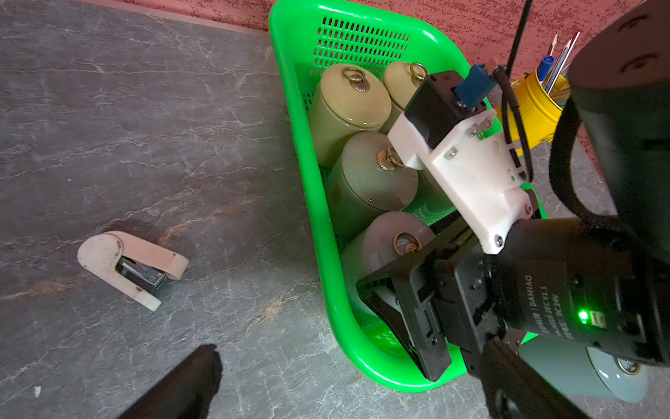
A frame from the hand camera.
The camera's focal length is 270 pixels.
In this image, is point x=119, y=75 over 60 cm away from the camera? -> No.
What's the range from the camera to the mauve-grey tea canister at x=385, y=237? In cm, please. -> Approx. 22 cm.
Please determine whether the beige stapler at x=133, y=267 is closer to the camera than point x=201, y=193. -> Yes.
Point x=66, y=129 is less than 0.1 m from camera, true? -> No.
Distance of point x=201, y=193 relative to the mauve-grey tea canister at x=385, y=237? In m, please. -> Approx. 0.19 m.
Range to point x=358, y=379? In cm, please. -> Approx. 26 cm.
